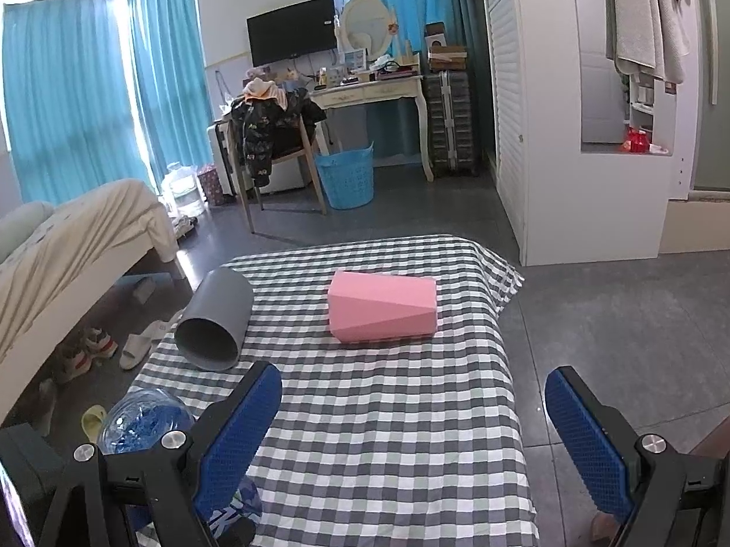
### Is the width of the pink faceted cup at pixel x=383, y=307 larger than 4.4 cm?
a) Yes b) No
a

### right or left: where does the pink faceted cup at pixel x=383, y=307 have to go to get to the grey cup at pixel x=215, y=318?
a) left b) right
a

